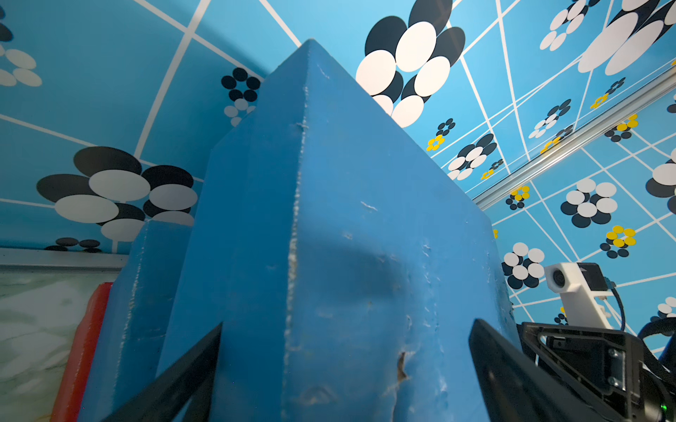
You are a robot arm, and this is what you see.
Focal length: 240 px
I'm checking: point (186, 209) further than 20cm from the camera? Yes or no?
Yes
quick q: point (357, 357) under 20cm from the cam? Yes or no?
Yes
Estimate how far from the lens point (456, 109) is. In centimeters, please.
About 39.3cm
